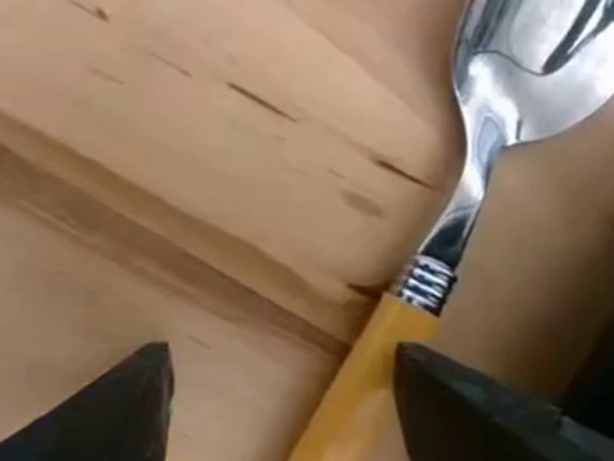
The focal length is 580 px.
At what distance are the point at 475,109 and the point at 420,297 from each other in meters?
0.036

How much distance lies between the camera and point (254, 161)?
101mm

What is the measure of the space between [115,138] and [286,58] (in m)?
0.032

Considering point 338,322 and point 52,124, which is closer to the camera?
point 52,124

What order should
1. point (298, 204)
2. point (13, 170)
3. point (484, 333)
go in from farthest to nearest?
point (484, 333) → point (298, 204) → point (13, 170)

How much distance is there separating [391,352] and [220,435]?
3.6 cm

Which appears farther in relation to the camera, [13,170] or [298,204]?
[298,204]

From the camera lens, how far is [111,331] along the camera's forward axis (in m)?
0.096

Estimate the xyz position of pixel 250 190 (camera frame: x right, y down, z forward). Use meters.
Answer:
(-0.010, -0.007, 0.102)

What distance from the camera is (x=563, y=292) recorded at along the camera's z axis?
0.433 ft

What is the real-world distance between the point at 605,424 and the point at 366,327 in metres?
0.049

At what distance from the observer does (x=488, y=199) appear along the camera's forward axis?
0.121 metres

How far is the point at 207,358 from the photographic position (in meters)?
0.104

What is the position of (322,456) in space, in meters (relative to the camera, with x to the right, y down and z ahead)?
(0.003, 0.043, 0.110)

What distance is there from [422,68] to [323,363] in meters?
0.058

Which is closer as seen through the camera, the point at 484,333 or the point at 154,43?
the point at 154,43

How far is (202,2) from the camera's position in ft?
0.305

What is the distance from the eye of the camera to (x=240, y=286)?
0.104m

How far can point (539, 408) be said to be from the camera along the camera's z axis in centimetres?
8.0

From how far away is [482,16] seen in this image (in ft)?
0.354

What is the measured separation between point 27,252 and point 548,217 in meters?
0.103

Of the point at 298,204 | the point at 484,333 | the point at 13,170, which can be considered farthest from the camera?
the point at 484,333

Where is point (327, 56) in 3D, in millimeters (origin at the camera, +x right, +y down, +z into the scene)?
(3, -30, 103)
